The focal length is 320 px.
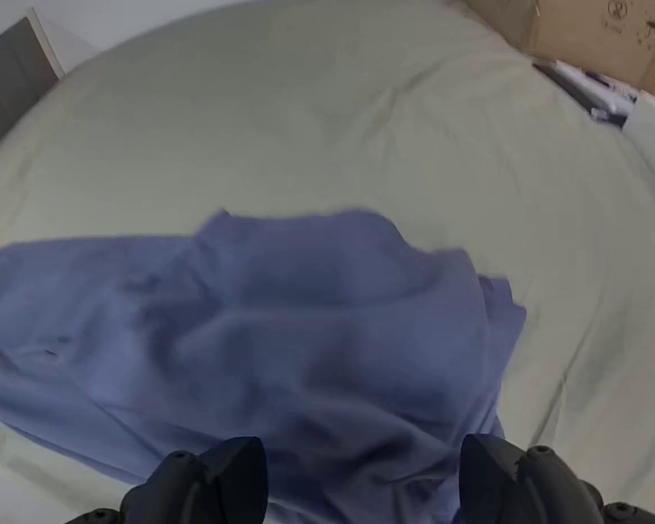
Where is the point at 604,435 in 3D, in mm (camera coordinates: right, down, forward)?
(151, 90, 112)

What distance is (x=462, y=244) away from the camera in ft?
0.628

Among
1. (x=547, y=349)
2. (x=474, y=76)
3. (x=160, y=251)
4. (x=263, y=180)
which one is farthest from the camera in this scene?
(x=474, y=76)

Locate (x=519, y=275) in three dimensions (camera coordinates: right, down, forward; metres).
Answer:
(0.118, 0.006, 0.175)

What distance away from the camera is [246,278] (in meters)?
0.186

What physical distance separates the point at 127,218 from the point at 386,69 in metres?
0.318

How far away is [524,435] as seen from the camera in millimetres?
124

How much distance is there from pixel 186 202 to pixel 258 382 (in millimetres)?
152

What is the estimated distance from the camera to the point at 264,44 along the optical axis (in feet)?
1.448

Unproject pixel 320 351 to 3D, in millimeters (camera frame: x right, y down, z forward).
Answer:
(-4, 53, 185)

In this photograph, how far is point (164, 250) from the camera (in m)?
0.205

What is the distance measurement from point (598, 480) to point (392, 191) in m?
0.225

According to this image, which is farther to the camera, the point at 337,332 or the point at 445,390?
the point at 337,332

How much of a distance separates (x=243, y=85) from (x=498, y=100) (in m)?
0.290

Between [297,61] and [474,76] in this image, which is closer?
[474,76]

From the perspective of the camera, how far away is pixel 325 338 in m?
0.190

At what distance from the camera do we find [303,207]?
22.2cm

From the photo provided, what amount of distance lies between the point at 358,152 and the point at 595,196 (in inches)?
8.10

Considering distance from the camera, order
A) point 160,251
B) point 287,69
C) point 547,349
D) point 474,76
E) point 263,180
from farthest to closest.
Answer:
point 287,69 → point 474,76 → point 263,180 → point 160,251 → point 547,349

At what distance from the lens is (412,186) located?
0.223m

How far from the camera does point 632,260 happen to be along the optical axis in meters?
0.171

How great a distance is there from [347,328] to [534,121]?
0.285 m

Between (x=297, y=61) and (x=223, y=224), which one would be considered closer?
(x=223, y=224)
